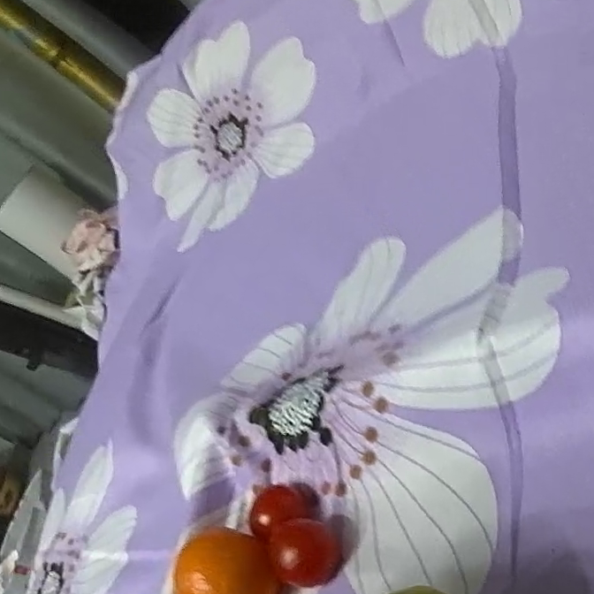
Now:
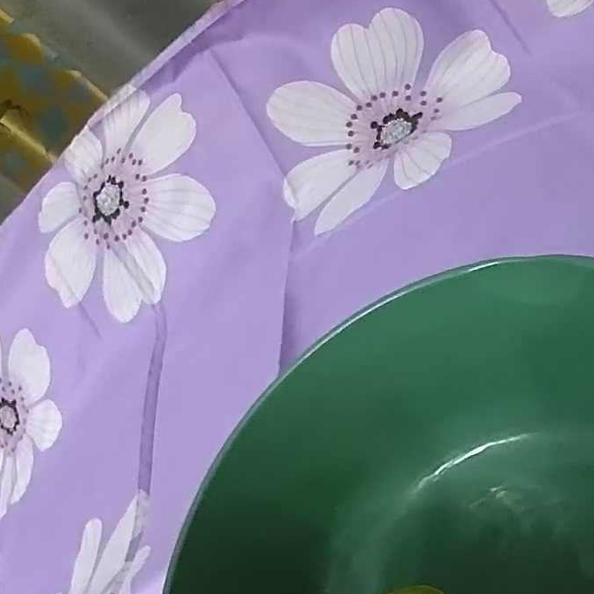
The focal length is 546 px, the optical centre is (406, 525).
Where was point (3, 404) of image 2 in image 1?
[228, 121]
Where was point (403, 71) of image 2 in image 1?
out of view
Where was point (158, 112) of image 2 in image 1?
out of view
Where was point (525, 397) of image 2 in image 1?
out of view
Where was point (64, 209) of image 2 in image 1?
out of view
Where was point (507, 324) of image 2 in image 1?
out of view
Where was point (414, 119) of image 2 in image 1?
out of view
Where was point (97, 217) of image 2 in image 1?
out of view
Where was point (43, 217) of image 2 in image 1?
out of view
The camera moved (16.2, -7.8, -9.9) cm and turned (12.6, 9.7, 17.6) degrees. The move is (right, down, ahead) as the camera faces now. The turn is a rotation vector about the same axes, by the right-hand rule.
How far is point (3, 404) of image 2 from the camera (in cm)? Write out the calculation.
Same point in image 1: (228, 121)
Lens distortion: too large to triangulate
Depth ≈ 55.3 cm
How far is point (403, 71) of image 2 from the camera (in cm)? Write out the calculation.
Same point in image 1: out of view, so can't triangulate
Depth ≈ 36.6 cm
